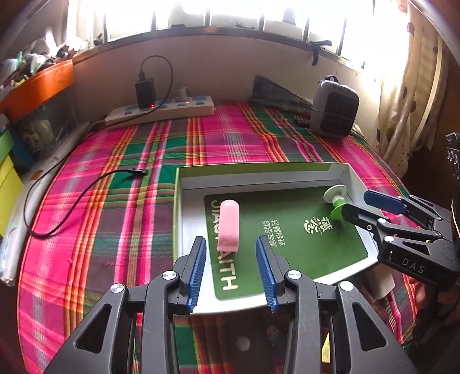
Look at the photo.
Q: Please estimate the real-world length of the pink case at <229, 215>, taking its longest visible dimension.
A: 5 cm
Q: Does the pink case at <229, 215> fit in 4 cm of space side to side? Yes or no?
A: yes
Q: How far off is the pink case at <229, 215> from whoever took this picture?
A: 16 cm
